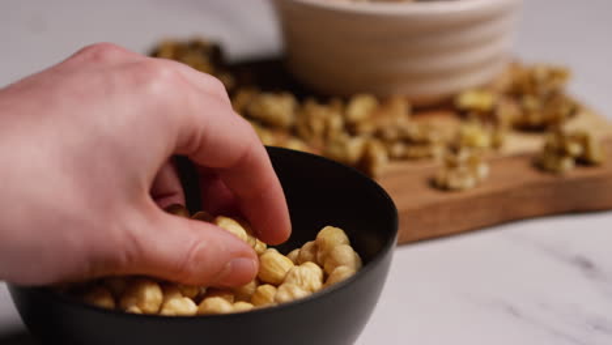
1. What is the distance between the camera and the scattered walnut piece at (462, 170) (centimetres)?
Approximately 59.9 centimetres.
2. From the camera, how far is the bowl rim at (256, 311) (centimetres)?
Approximately 38.3 centimetres.
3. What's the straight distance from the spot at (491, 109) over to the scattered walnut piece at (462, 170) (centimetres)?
Approximately 9.8 centimetres.
